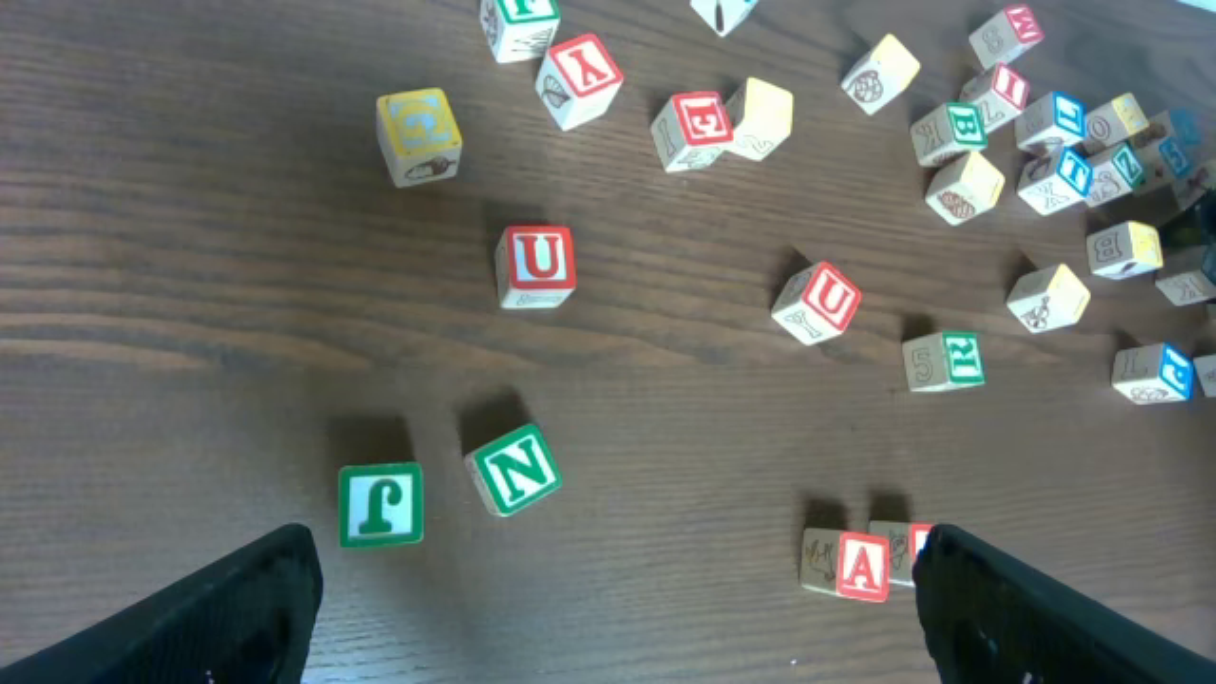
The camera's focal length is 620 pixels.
Suppose this picture is shown in an ordinary, unmirrored preview. Does the cube near (580, 78) appear on the left or right side of the red-edged block near (863, 567)?
[a] left
[b] right
[a]

Looking at a see-through print of this image from the printed side, is the cube near (580, 78) to the left or right of the red-edged block near (863, 567)?
[a] left
[b] right
[a]

